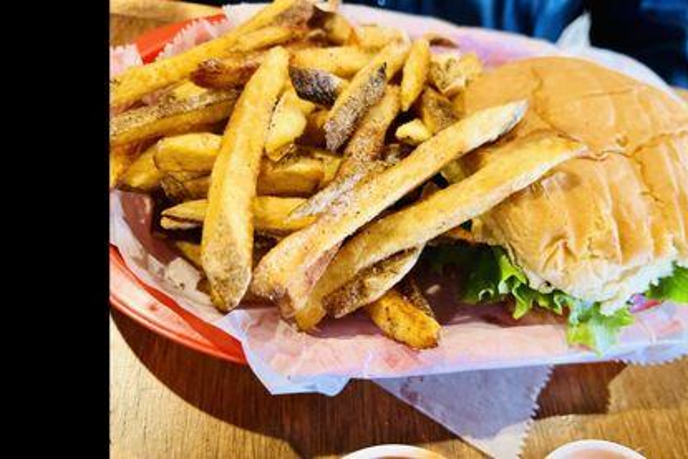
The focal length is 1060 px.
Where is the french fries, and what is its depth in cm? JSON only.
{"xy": [445, 209], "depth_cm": 36.7}
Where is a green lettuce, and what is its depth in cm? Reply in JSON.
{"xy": [514, 285], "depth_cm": 39.6}
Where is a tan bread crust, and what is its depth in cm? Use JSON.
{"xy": [612, 191], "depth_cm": 39.6}
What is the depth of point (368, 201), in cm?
36.4
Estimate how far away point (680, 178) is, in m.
0.405
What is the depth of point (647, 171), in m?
0.405
